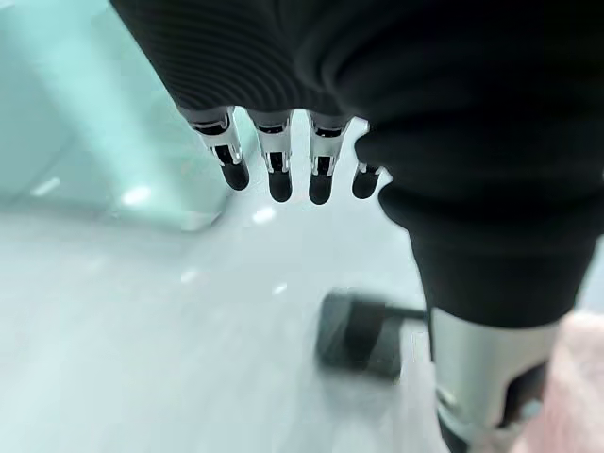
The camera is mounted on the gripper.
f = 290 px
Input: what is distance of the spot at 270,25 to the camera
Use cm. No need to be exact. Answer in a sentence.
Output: Its depth is about 6 cm.
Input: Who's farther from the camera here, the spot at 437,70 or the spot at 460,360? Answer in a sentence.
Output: The spot at 460,360 is further.
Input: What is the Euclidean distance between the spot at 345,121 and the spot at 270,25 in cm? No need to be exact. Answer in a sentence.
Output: It comes to 7 cm.
